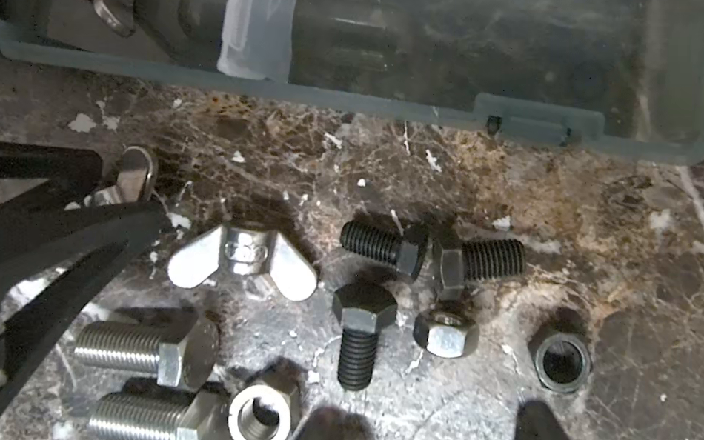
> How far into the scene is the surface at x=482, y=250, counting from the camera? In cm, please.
roughly 18.3 cm
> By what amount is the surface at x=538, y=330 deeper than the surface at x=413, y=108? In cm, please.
roughly 4.6 cm
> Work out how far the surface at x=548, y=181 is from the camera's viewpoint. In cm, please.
roughly 18.9 cm
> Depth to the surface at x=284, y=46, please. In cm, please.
roughly 19.3 cm
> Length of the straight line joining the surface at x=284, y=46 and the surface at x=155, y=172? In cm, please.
roughly 7.3 cm
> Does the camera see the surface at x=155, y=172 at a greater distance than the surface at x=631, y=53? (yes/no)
yes
